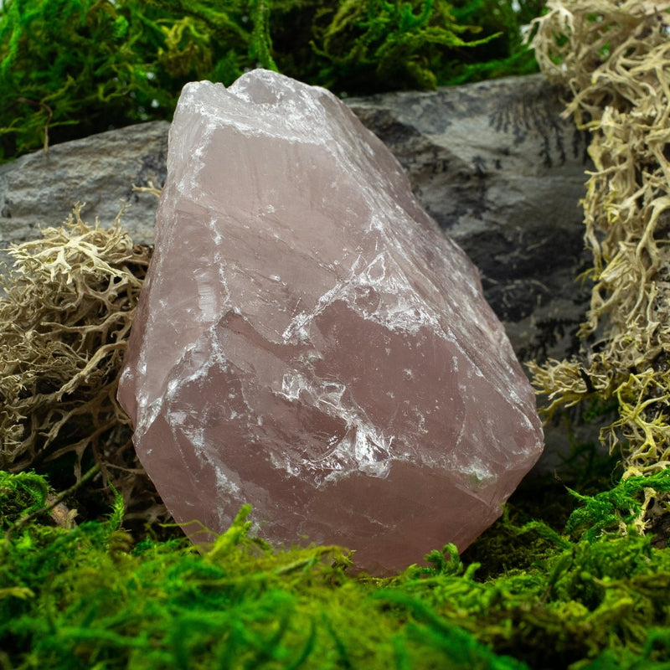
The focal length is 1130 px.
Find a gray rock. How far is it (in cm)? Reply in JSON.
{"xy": [501, 193], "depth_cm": 24.8}
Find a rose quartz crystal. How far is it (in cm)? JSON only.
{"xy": [316, 338], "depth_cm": 17.7}
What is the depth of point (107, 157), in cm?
23.5
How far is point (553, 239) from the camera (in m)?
0.251
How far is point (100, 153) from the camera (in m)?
0.235
